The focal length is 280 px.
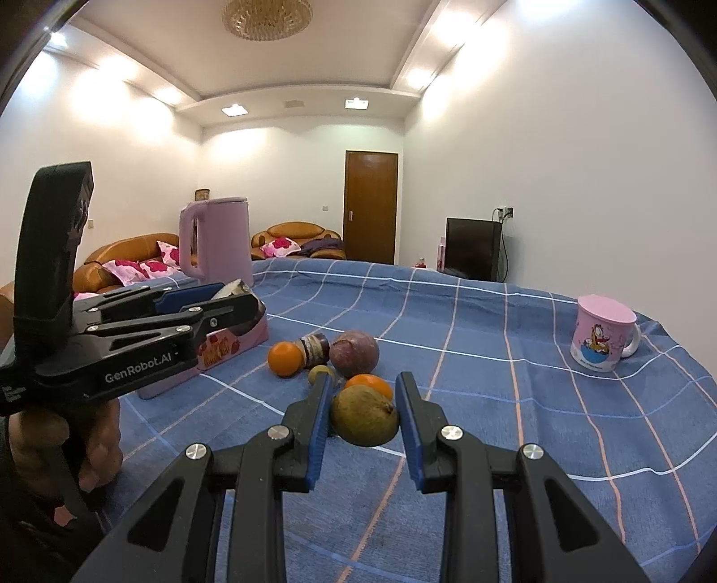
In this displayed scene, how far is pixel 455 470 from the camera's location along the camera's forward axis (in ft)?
0.205

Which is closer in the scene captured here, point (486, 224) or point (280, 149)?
point (486, 224)

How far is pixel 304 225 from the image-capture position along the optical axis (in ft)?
13.301

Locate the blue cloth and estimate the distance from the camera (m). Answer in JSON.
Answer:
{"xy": [493, 359], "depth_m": 0.316}

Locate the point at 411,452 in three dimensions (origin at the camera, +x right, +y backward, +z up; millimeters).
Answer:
(16, -78, -46)

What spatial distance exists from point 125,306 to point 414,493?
0.227m

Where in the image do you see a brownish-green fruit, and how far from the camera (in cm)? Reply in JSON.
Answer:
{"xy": [364, 416], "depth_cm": 9.9}

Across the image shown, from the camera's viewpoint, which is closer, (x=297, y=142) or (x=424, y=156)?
(x=424, y=156)

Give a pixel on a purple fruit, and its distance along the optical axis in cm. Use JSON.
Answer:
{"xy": [355, 346], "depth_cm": 26.3}

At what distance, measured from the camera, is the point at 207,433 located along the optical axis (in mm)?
179

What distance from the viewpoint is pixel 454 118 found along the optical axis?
6.983ft

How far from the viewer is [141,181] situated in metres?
2.383

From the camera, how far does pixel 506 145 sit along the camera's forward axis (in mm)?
1433

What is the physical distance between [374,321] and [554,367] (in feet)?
0.915

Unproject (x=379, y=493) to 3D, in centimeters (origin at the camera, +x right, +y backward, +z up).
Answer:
(1.1, -14.6, -11.7)

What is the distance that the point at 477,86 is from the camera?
1587 millimetres

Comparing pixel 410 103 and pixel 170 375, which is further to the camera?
pixel 410 103

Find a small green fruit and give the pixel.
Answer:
(318, 370)

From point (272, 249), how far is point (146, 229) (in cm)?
183.5

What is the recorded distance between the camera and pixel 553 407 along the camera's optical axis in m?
0.215

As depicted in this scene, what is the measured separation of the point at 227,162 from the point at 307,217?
1816 millimetres
